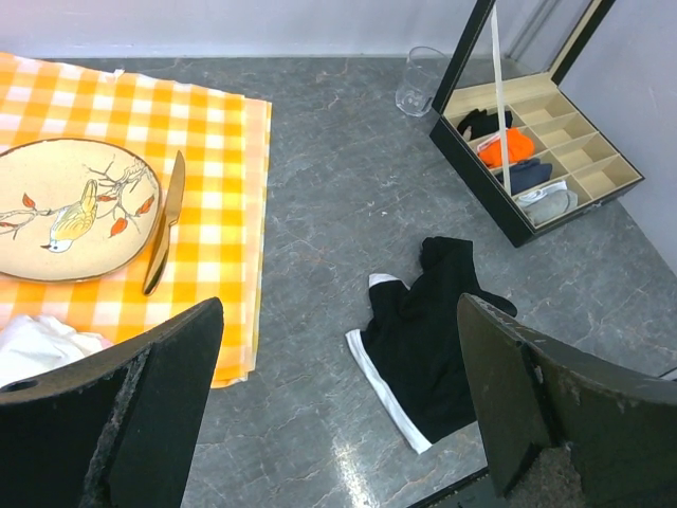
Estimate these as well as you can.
the point at column 3, row 292 range from camera ... 42 cm
the point at column 385, row 18 range from camera ... 78 cm
the point at column 258, row 233 range from camera ... 53 cm
the point at column 327, row 470 range from camera ... 42 cm
the point at column 660, row 368 range from camera ... 61 cm
